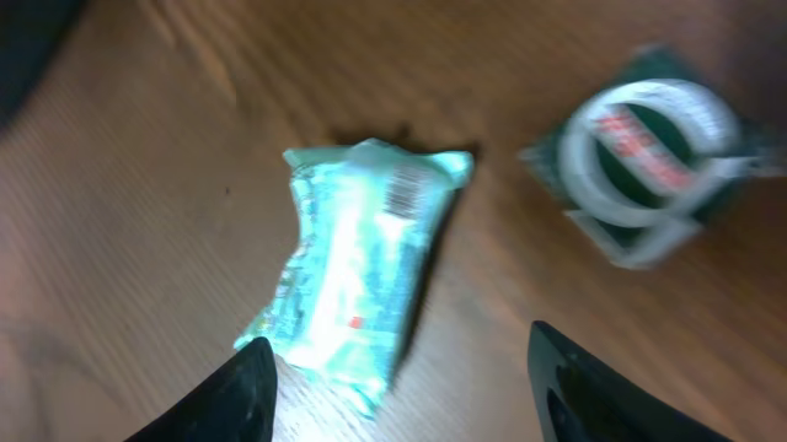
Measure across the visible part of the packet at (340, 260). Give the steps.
Real size ≈ 10.4 cm
Endpoints: (299, 367), (385, 143)
Apparent size = √((385 − 299)² + (367 − 143)²) = 240 px
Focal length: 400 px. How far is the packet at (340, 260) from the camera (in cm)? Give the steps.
Depth = focal length × real size / apparent size = 400 × 10.4 / 240 = 17.3 cm
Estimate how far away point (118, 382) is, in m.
0.241
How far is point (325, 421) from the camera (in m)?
0.204
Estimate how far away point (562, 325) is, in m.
0.176
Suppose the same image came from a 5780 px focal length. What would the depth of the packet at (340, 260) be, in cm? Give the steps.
Depth = focal length × real size / apparent size = 5780 × 10.4 / 240 = 250.5 cm
